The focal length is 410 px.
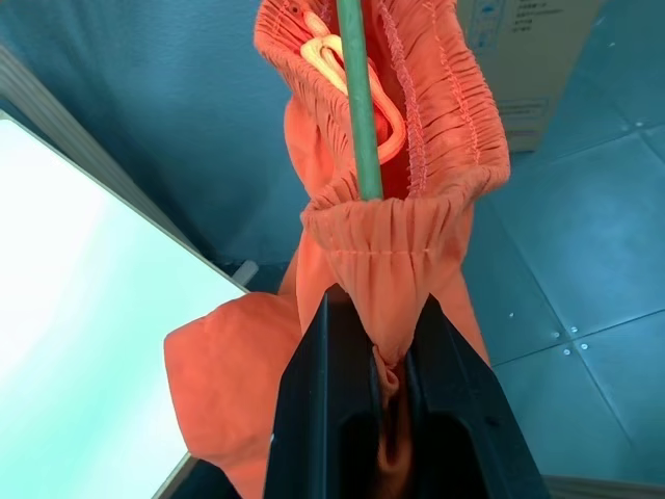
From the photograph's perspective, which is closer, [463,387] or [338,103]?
[463,387]

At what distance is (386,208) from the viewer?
0.063m

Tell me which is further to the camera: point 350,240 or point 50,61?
point 50,61

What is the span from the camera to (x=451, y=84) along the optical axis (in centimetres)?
9.7

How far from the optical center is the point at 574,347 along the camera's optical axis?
3.346 ft

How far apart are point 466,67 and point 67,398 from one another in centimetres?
32.5

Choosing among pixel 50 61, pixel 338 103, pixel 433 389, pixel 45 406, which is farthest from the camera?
pixel 50 61

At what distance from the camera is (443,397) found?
6.2 centimetres

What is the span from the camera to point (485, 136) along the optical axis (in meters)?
0.092

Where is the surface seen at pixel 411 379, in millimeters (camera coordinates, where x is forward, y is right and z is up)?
(65, 13, -21)

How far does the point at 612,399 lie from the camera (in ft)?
3.080

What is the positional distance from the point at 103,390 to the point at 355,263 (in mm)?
290

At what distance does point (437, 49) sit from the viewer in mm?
99

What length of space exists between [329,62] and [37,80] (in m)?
0.584

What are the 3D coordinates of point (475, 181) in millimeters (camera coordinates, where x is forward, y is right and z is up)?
(78, 28, 13)

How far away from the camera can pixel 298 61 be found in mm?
110

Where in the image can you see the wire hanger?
[357,98]

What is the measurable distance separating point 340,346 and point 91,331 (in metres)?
0.312
